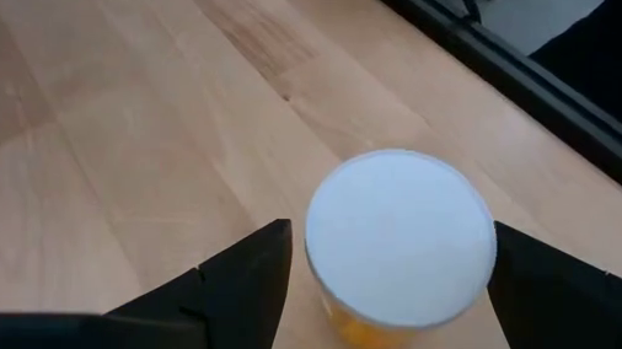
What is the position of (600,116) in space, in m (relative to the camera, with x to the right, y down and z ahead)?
(0.141, -0.028, 0.181)

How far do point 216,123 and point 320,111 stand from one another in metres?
0.050

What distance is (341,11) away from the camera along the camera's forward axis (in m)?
0.235

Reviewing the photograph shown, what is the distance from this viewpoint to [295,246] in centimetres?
16.0

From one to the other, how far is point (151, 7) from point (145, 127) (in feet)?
0.295

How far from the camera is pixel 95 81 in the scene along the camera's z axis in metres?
0.209

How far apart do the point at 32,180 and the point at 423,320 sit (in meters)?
0.176

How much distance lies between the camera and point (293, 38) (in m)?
0.223

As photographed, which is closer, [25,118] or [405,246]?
[405,246]

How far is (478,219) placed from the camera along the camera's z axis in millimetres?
90

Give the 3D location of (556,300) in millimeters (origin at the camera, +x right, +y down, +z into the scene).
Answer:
(44, 23, 69)

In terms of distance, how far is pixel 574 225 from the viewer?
0.527 feet

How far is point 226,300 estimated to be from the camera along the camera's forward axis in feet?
0.216

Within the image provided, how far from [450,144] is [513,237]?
0.102 m

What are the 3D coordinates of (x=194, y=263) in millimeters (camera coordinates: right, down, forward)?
(-45, 34, 158)

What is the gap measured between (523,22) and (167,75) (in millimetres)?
1656

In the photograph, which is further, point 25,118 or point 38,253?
point 25,118

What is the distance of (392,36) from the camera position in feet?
0.730

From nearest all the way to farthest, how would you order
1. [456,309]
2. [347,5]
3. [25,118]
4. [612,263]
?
[456,309] < [612,263] < [25,118] < [347,5]

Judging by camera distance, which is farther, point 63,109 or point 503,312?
point 63,109

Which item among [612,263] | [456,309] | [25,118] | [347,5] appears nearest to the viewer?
[456,309]

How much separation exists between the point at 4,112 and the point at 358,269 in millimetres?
200

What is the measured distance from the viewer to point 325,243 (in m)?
0.090
